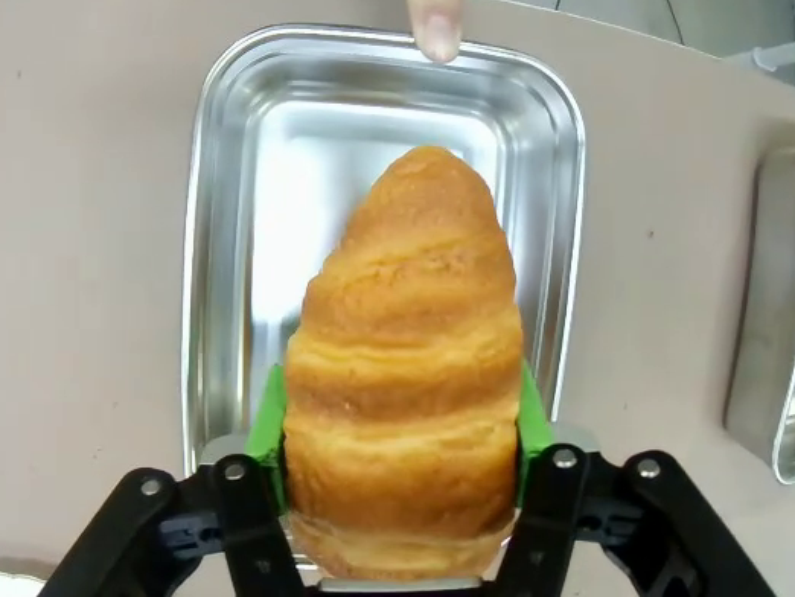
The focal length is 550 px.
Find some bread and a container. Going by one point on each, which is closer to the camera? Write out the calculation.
Bread: at (407, 344), depth ~ 10.6 cm
Container: at (792, 280), depth ~ 20.7 cm
Compare the depths: 10.6 < 20.7
Answer: bread
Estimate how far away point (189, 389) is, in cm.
16.8
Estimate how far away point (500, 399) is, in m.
0.110
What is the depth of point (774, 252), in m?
0.224
